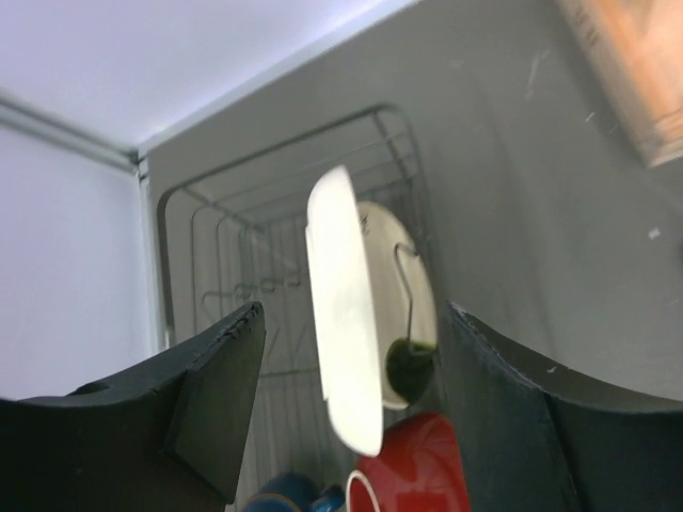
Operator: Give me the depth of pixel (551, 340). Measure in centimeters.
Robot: Maybe 32.4 centimeters.
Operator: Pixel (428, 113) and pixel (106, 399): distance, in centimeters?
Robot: It's about 39.3 centimeters.
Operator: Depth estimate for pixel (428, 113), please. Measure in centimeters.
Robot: The depth is 40.3 centimeters.
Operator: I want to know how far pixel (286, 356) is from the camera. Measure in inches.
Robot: Looks like 16.9 inches.
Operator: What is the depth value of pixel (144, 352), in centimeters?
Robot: Roughly 57.4 centimeters from the viewpoint.
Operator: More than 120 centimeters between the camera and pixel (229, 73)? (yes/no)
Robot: no
